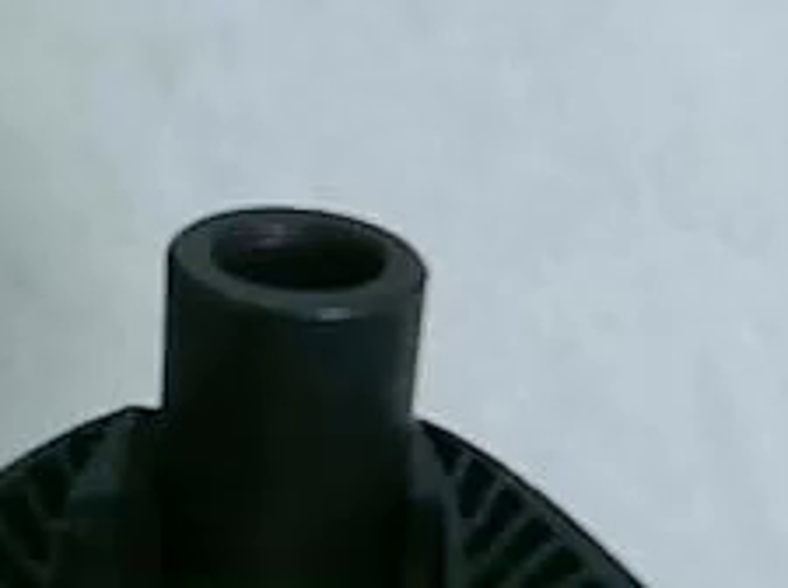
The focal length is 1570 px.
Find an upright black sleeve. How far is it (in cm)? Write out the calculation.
Location: (288, 348)
Edge pixels: (155, 464), (403, 477)
Size in pixels = √((403 - 155)² + (477 - 464)²) = 248 px
True size ≈ 2.0 cm
Distance from the camera = focal length · true size / size in pixels = 1570 · 2.0 / 248 = 12.7 cm
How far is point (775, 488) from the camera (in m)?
0.197
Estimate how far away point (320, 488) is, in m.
0.121
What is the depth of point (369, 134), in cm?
20.4
